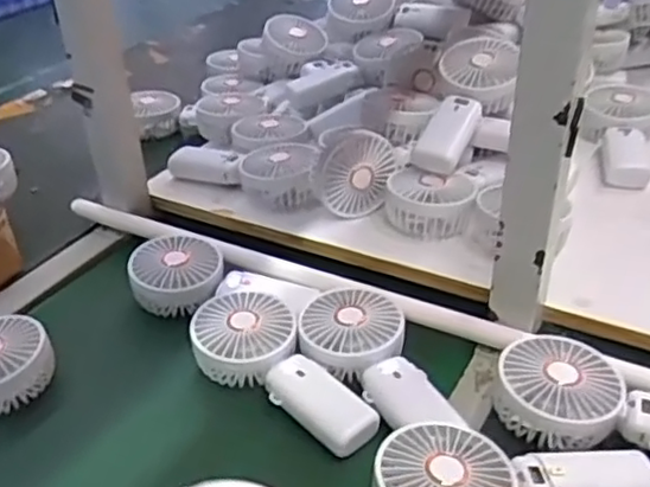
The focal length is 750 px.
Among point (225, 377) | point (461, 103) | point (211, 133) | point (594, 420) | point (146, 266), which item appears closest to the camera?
point (594, 420)

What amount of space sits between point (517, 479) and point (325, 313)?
213mm

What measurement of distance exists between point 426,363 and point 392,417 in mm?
88

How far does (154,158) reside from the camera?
38.73 inches

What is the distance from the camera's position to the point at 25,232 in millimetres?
856

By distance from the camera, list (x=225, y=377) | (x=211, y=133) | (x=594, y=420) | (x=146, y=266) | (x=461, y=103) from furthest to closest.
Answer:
(x=211, y=133), (x=461, y=103), (x=146, y=266), (x=225, y=377), (x=594, y=420)

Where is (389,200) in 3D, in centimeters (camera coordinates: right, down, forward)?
(6.2, -4.1, 73.0)

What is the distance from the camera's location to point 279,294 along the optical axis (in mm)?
655

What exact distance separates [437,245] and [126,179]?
334 mm

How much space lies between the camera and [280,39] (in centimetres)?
99.0

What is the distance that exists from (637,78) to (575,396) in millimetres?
623

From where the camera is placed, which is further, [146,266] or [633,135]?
[633,135]

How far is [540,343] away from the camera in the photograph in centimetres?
56.5

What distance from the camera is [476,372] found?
0.610 m

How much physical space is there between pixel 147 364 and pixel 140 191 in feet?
0.734

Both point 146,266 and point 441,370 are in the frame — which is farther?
point 146,266

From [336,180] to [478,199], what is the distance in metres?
0.137

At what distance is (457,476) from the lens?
0.466 m

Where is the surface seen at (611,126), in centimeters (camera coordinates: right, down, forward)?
(31.4, -12.8, 84.3)

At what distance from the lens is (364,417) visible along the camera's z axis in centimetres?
55.1

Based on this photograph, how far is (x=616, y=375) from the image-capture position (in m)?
0.542

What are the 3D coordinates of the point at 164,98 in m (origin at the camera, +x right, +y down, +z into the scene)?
(-0.215, -0.193, 1.005)

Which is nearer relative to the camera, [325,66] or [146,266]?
[146,266]
